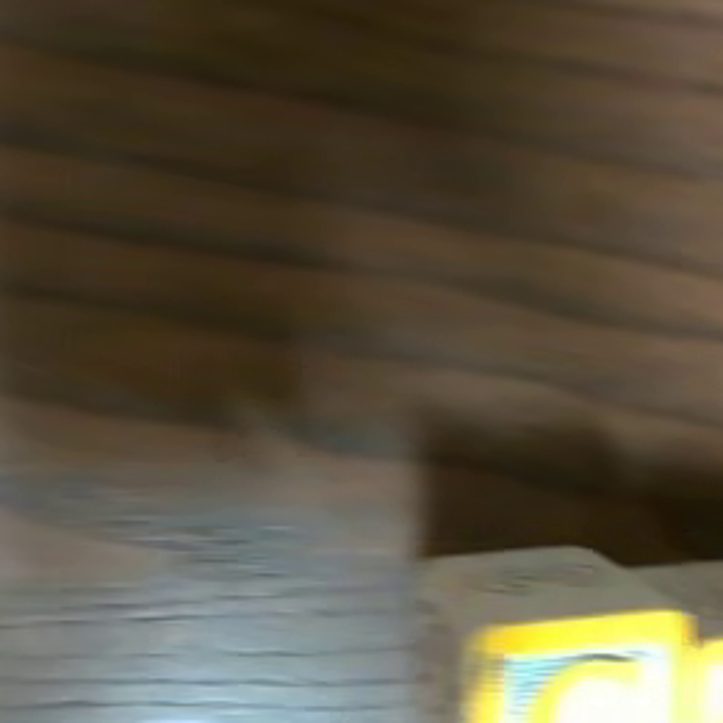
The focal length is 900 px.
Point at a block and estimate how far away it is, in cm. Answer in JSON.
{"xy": [558, 632], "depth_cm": 11.5}
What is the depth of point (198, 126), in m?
0.123
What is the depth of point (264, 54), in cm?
12.3
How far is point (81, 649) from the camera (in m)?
0.137
